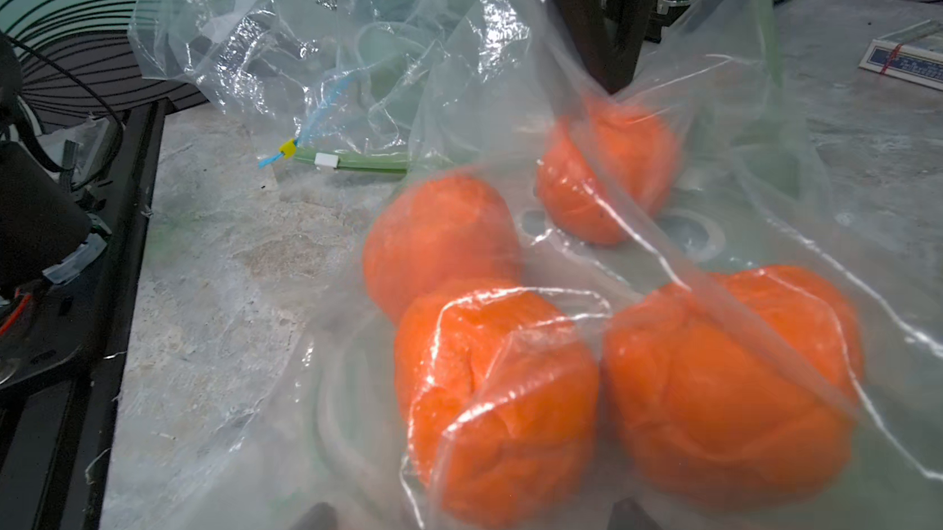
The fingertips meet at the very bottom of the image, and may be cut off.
> Are you pointing at the orange @ 692,405 closely enough that the miss is under 4.9 cm? Return a boolean.
false
